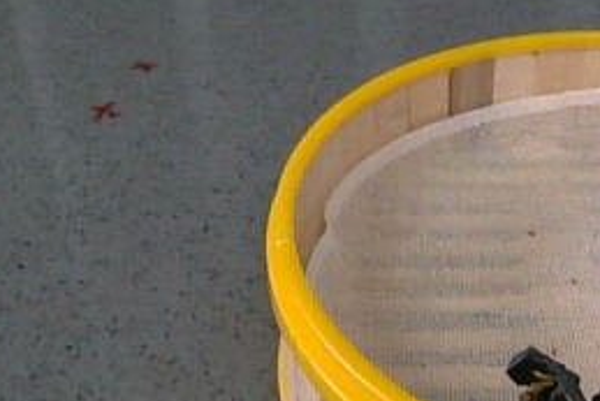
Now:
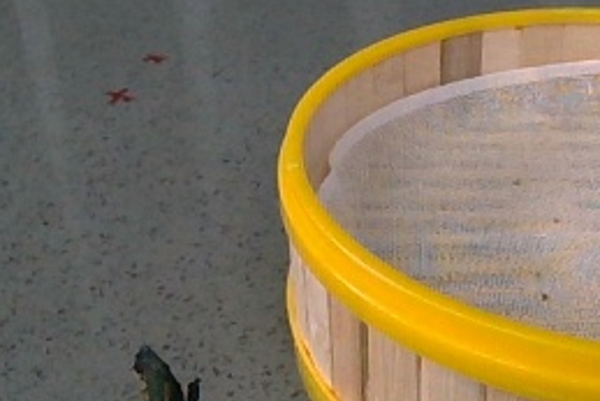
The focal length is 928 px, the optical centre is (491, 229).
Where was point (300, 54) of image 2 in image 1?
[299, 61]
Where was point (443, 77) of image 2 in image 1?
[451, 108]
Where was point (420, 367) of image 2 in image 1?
out of view
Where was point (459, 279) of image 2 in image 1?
[468, 355]
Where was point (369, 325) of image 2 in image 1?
out of view
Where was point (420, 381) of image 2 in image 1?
out of view
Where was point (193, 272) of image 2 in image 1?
[178, 327]
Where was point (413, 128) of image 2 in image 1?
[418, 168]
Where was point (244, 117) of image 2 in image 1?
[238, 136]
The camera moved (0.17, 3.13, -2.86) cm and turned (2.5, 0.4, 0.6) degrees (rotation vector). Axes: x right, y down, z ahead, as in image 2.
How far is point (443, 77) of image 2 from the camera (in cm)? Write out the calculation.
In image 1: (451, 108)
Lens distortion: small
Corrected for the turn = (451, 108) rotated by (-2.5, -0.4, -0.6) degrees = (444, 149)
Disparity in y = 149 - 77 = 72 px
Pixels from centre = 149 - 229 = -80 px
Depth = (focal length * move down - pixels from centre * move ahead) / disparity = (928 * 3.13 - (-80) * (-2.86)) / 72 = (2904.64 - 228.8) / 72 = 2675.84 / 72 = 37.2 cm
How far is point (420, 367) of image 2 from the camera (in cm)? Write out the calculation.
In image 1: out of view, so can't triangulate
Depth by eye: about 21.7 cm
